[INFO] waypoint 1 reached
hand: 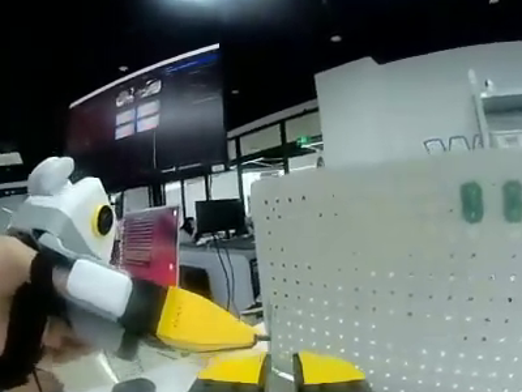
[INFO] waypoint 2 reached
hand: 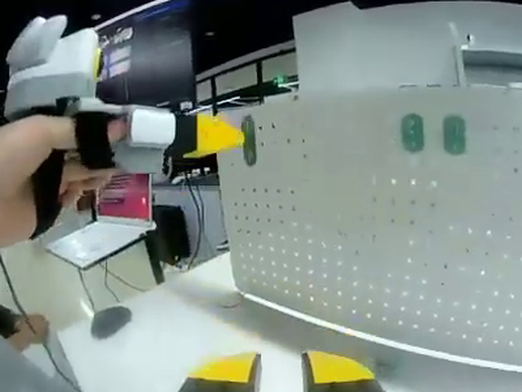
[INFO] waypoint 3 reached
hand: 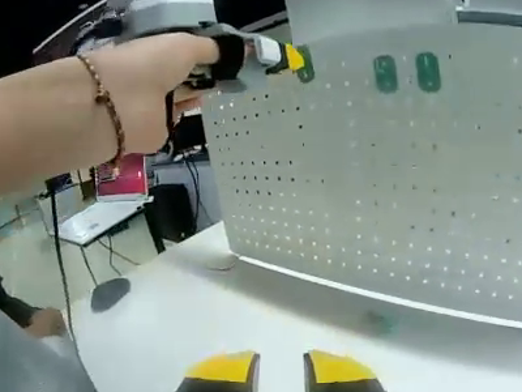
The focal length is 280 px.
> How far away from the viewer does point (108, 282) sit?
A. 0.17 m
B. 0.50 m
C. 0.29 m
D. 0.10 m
B
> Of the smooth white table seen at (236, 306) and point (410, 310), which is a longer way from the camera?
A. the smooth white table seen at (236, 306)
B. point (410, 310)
A
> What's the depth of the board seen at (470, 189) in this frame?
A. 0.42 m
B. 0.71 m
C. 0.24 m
C
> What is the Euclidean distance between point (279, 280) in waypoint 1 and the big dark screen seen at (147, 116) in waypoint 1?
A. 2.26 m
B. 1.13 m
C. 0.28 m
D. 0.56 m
D
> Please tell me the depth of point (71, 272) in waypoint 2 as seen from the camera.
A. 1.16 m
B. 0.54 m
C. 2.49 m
C
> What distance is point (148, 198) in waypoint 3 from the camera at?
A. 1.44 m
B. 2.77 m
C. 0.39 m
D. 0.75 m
D
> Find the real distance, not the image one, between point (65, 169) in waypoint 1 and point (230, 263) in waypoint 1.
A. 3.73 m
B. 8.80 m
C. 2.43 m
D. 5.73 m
C
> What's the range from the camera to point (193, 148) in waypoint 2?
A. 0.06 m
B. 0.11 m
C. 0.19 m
C
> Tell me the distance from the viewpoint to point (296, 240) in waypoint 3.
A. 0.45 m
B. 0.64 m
A
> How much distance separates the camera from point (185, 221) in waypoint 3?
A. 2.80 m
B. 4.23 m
A
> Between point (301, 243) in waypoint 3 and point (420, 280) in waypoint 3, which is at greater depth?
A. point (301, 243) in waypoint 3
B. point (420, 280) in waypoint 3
A
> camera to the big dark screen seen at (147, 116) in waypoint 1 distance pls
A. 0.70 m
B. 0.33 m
A
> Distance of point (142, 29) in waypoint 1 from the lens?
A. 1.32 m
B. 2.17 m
B
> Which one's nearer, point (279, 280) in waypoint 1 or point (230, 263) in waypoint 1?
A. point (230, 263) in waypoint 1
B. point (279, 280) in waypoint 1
B
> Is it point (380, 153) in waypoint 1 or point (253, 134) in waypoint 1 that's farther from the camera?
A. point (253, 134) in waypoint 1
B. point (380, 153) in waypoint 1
A
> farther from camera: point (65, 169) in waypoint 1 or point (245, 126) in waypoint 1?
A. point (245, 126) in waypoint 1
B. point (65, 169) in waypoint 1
A
